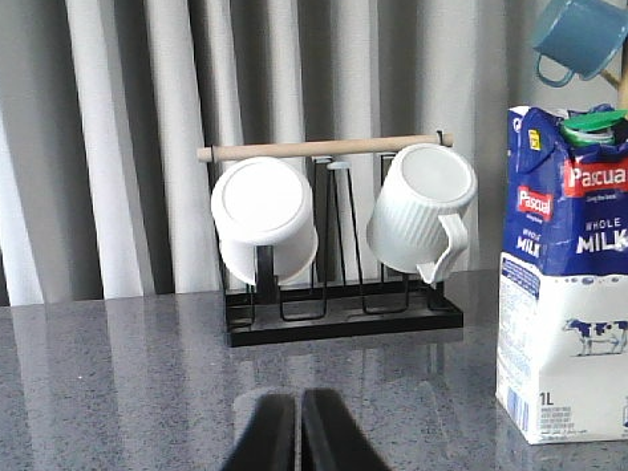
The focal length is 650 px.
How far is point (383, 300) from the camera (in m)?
0.702
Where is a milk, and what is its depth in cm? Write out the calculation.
Location: (574, 275)
Edge pixels: (573, 441), (586, 112)
Apparent span = sqrt((586 - 573)^2 + (441 - 112)^2) = 329 px
Actual span: about 19.7 cm
Distance = focal length * actual span / apparent span = 650 * 19.7 / 329 = 38.9 cm
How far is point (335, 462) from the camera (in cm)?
8.7
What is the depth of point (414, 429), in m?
0.431
